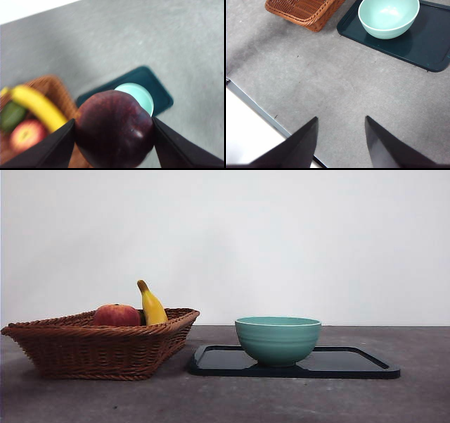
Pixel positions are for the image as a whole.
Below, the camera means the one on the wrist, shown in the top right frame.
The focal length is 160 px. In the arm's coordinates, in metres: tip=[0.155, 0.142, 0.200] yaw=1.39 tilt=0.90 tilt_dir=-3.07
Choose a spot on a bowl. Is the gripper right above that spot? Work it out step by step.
Bowl: at (389, 17)
Spot straight below the gripper: (371, 148)
Gap right in the picture ≈ 0.067 m
Gap up in the picture ≈ 0.283 m
Picture right, in the arm's axes = (cos(yaw), sin(yaw)) = (cos(1.39), sin(1.39)) = (0.180, 0.984)
Picture up, in the arm's axes = (-sin(yaw), cos(yaw)) = (-0.984, 0.180)
Move = gap right × picture right + gap up × picture up = 0.067 × (0.180, 0.984) + 0.283 × (-0.984, 0.180) = (-0.266, 0.117) m
New position = tip + move = (0.155, 0.142) + (-0.266, 0.117) = (-0.111, 0.259) m
Distance to move = √((-0.266)² + 0.117²) = 0.291 m
Lined up (within 0.02 m)? 0.291 ≥ 0.02, so no
